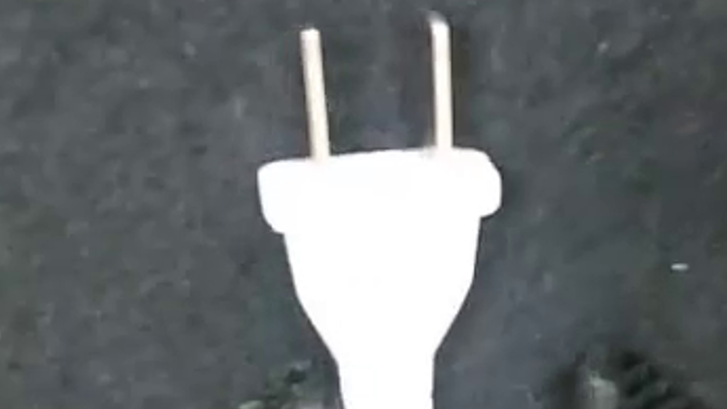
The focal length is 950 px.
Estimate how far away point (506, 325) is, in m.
0.114
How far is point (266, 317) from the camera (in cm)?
11.0
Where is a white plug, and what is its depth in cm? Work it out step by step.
Position in the image: (378, 226)
Endpoints: (293, 279), (494, 210)
Apparent span = √((494 − 293)² + (279 − 210)²) = 213 px
Actual span ≈ 2.4 cm
Distance = focal length × actual span ÷ apparent span = 950 × 2.4 ÷ 213 = 10.7 cm
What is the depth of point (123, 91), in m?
0.099
